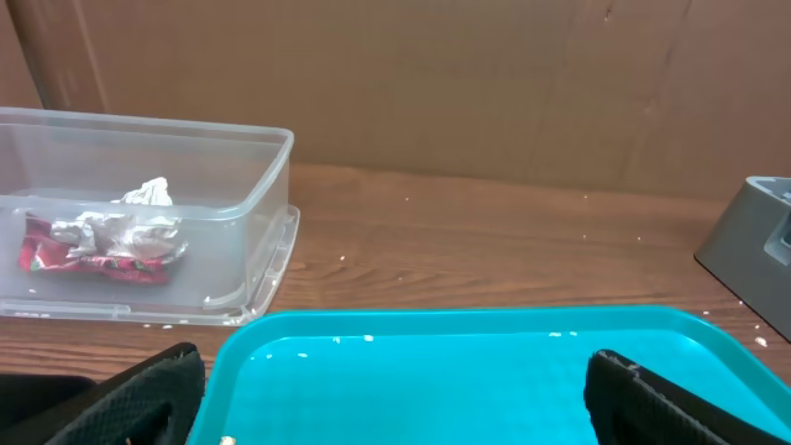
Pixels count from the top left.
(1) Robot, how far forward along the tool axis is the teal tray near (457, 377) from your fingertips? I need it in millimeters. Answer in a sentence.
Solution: The fingertips would draw even with the teal tray near (457, 377) after a forward move of 143mm.
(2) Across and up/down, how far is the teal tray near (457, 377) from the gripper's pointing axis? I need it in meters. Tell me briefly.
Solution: The gripper should go 0.05m right and 0.16m down.
